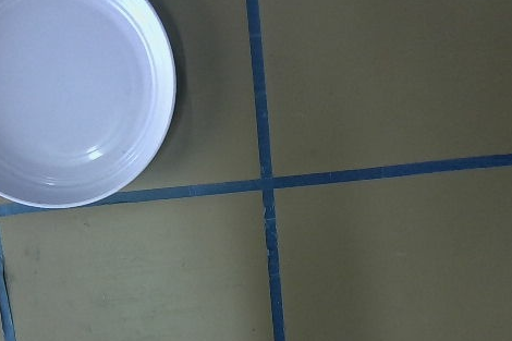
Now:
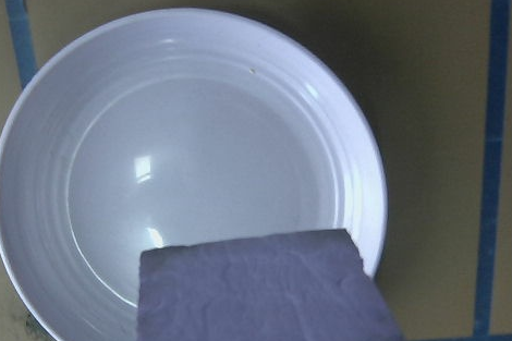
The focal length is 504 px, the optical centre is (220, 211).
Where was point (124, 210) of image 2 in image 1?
[13, 87]
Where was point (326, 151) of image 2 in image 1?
[142, 42]
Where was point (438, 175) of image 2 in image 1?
[221, 60]
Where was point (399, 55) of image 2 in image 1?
out of view
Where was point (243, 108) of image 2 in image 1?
[87, 15]
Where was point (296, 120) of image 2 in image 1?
[121, 22]
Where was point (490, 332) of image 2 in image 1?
[273, 175]
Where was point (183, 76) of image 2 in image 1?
out of view
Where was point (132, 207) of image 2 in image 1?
[18, 84]
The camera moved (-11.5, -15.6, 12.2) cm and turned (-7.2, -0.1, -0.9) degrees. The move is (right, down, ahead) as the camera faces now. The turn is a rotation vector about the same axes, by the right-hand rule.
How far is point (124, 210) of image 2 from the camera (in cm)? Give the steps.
Match in image 1: (13, 87)
Lens distortion: small
Without the rotation = (13, 87) rotated by (7.2, 0.1, 0.9) degrees = (8, 14)
Parallax in y = 14 - 210 = -196 px
Pixels from centre = 14 - 211 = -197 px
Depth = (focal length * move down - pixels from centre * move ahead) / parallax = (504 * (-15.6) - (-197) * 12.2) / (-196) = (-7862.4 - (-2403.4)) / (-196) = -5459 / (-196) = 27.9 cm
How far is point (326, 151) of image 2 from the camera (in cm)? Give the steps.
Match in image 1: (142, 42)
Lens distortion: small
Without the rotation = (142, 42) rotated by (7.2, 0.1, 0.9) degrees = (142, -33)
Parallax in x = 142 - 326 = -184 px
Pixels from centre = 142 - 220 = -78 px
Depth = (focal length * move right - pixels from centre * move ahead) / parallax = (504 * (-11.5) - (-78) * 12.2) / (-184) = (-5796 - (-951.6)) / (-184) = -4844.4 / (-184) = 26.3 cm
